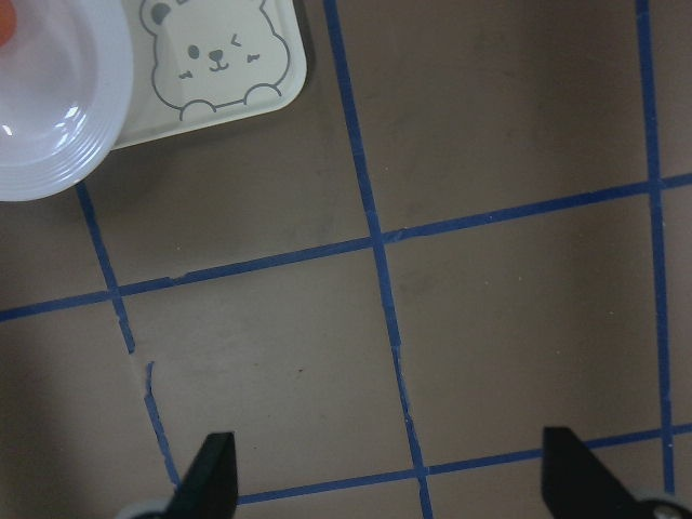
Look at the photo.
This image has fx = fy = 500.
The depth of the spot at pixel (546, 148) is 414 mm.
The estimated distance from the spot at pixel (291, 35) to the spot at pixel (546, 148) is 227 mm.
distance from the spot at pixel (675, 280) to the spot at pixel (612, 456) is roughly 182 mm
